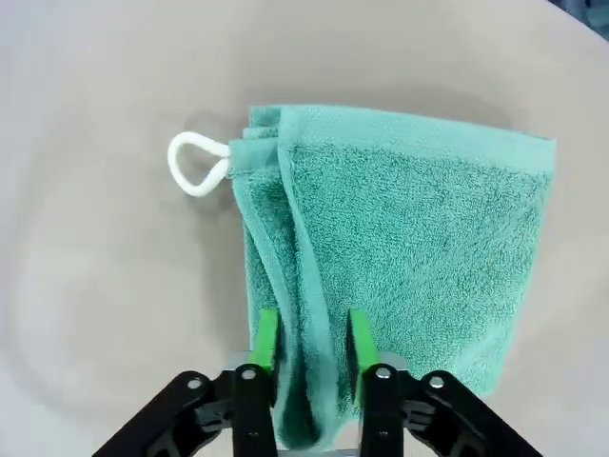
Range to pixel <218, 371>?
=> 20.2 cm
Need depth of the green towel @ <399, 256> from the camera.
=> 15.4 cm
Need to know the nearer one: pixel <232, 213> or pixel <290, 274>.
=> pixel <290, 274>
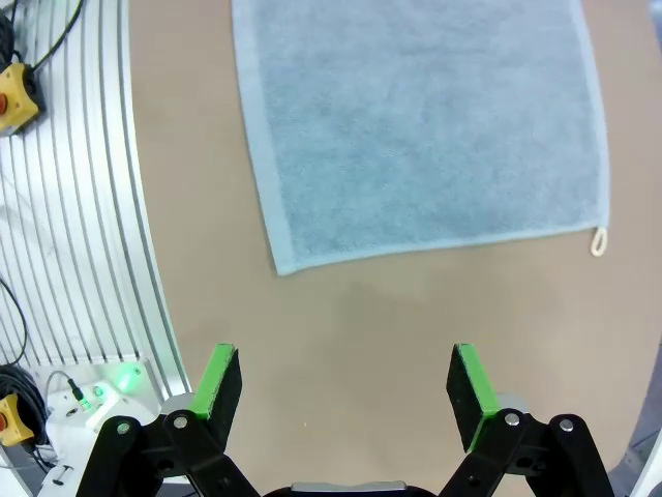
Range to pixel <215, 113>?
=> 27.7 cm
Need depth of the towel @ <419, 124> from the camera.
=> 29.0 cm
Need to know the nearer one: pixel <134, 390> or pixel <301, 65>.
=> pixel <301, 65>
